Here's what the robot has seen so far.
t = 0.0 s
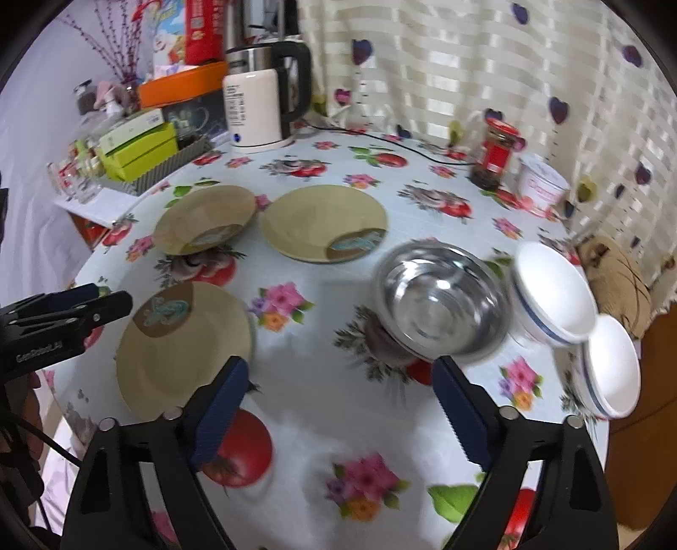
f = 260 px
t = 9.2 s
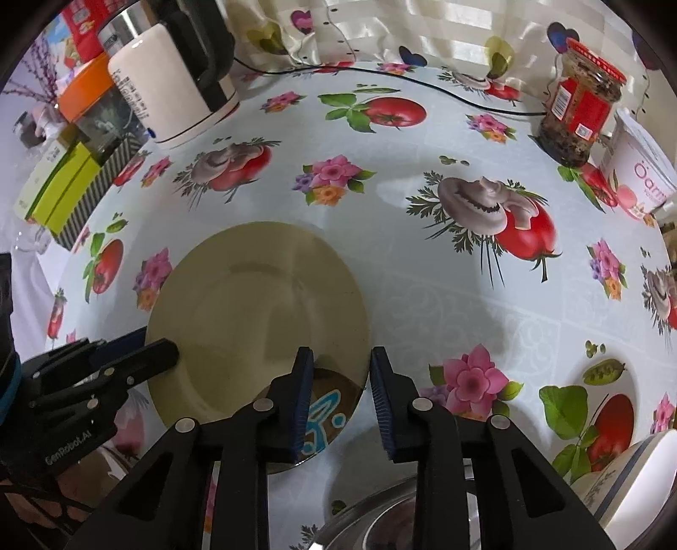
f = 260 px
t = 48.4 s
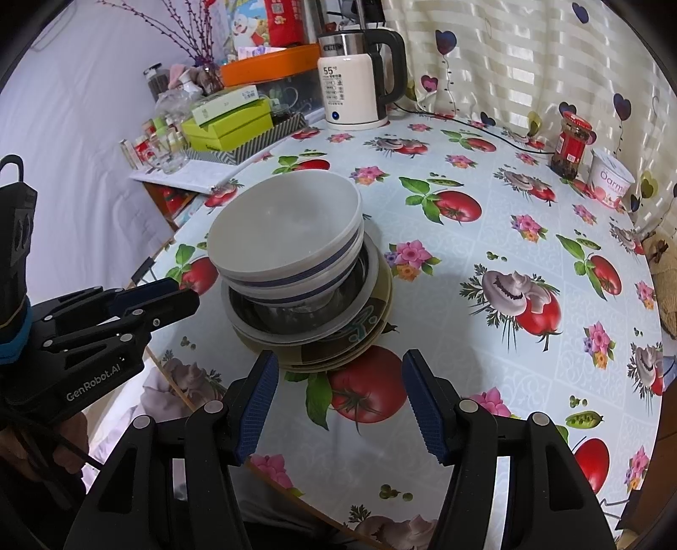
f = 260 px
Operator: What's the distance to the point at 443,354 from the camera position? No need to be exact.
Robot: 204 millimeters
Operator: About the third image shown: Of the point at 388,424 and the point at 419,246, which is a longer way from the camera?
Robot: The point at 419,246
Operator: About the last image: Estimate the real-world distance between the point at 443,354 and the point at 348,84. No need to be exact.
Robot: 512 millimeters
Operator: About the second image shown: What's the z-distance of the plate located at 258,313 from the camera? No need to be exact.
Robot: 145 millimeters
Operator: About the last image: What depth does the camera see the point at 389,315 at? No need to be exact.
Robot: 233 millimeters
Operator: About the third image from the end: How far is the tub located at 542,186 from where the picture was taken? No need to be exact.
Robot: 329 millimeters
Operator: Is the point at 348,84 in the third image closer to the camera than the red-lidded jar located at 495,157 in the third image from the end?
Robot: No
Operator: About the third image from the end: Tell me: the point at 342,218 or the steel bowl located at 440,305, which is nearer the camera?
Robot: The steel bowl located at 440,305
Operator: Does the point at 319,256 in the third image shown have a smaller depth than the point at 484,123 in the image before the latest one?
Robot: Yes
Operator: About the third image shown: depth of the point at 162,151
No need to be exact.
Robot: 552 millimeters
